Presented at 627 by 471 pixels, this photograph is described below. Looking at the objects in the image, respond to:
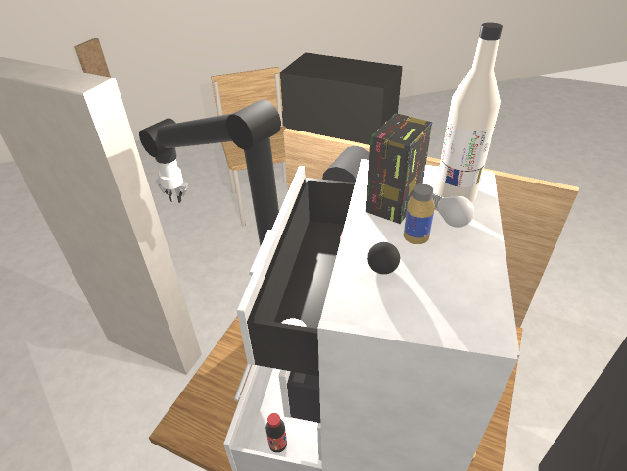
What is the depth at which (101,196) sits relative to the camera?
5.134 ft

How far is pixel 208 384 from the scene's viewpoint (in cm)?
131.4

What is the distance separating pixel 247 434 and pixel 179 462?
962mm

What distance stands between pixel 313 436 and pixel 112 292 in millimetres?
1219

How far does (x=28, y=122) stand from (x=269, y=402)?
115.5cm

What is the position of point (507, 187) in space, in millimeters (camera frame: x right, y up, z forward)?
(538, 131, 1280)

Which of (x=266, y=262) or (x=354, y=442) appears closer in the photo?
(x=266, y=262)

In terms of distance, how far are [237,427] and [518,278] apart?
0.95 metres

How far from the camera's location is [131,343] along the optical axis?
2.25 m

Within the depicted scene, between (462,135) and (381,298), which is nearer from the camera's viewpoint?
(381,298)

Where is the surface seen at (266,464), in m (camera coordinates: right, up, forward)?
(-0.106, -0.521, 1.055)

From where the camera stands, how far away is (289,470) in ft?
3.44

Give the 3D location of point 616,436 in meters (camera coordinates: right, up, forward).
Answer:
(0.774, -0.511, 1.181)

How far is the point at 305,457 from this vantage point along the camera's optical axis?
3.727 feet

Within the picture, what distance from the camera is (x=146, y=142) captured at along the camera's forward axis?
51.76 inches

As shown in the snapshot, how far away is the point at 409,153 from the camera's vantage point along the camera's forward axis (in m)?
0.72

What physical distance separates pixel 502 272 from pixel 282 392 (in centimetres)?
42.5

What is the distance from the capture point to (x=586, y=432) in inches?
55.60

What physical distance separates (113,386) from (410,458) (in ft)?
5.79

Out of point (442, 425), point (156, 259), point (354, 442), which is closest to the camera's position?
point (442, 425)

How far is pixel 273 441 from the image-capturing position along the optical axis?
110.5 cm

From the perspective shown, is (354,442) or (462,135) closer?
(462,135)

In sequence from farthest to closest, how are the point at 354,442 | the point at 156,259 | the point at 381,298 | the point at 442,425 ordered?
the point at 156,259
the point at 354,442
the point at 442,425
the point at 381,298
